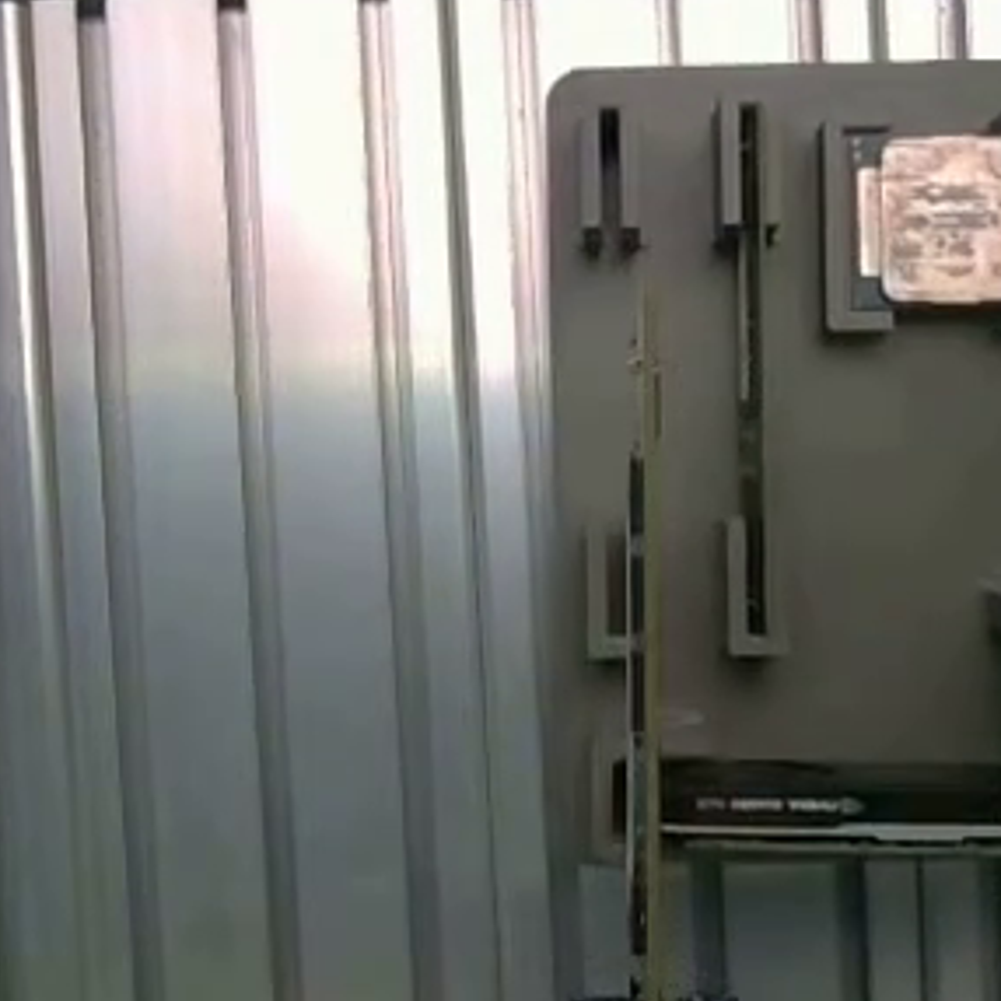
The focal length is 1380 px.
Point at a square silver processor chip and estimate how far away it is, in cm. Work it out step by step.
Location: (957, 215)
Edge pixels: (952, 134), (952, 306)
Span in pixels = 306 - 134 = 172 px
Physical span ≈ 4.5 cm
Distance = focal length × physical span / span in pixels = 1380 × 4.5 / 172 = 36.1 cm
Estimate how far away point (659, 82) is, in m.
0.375
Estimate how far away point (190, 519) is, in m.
0.386
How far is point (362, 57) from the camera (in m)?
0.386
